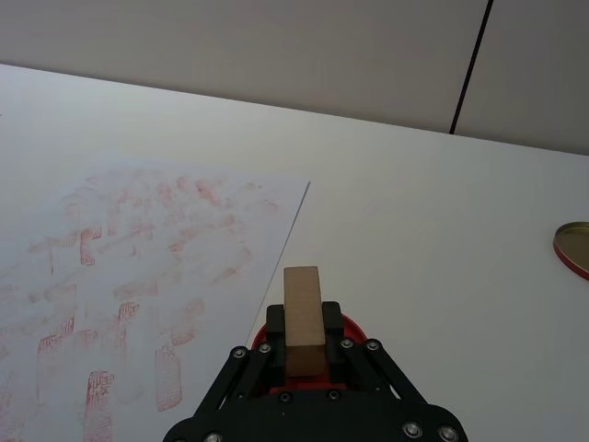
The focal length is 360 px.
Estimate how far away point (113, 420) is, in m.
0.166
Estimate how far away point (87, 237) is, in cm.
26.4
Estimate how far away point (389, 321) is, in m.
0.213
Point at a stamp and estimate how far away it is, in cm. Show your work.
Pixel: (304, 304)
Endpoints: (303, 266), (307, 376)
Size in the image = sqrt((307 - 303)^2 + (376 - 266)^2) = 110 px
True size: about 4.9 cm
Distance = focal length * true size / size in the image = 360 * 4.9 / 110 = 16.0 cm
